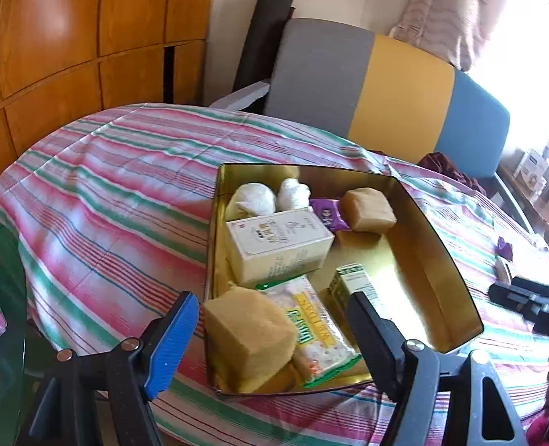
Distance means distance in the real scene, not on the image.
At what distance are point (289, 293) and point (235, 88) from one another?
113.3 centimetres

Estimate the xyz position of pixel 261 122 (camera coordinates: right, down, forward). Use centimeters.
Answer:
(-3.0, -22.6, 52.2)

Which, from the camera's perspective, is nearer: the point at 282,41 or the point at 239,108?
the point at 239,108

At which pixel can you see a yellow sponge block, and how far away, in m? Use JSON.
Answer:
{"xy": [249, 336], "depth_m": 0.130}

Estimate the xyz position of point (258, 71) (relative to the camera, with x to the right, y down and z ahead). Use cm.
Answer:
(-7.0, -68.8, 97.4)

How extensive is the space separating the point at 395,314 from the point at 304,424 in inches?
6.20

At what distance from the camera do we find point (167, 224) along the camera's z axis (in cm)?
29.1

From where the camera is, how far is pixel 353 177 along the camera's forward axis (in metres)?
0.355

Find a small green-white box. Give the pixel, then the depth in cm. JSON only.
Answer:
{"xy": [354, 284], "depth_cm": 21.9}

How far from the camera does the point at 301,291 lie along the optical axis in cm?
22.0

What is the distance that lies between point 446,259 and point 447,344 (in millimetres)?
104

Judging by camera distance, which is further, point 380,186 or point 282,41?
point 282,41

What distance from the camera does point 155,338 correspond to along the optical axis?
0.073 m

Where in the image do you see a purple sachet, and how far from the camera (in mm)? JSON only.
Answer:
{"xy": [328, 213], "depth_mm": 306}

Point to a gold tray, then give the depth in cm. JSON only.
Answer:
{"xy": [425, 265], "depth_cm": 28.9}

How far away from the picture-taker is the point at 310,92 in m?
0.916

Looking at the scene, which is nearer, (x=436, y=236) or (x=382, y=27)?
(x=436, y=236)

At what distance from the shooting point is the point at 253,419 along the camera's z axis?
152 millimetres

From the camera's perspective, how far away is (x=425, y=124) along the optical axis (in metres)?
0.822

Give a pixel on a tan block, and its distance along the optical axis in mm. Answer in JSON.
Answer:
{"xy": [368, 209], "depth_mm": 311}

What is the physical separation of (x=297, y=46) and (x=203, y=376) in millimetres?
1104

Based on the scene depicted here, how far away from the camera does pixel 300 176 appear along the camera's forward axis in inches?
13.59

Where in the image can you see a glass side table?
[5, 375]
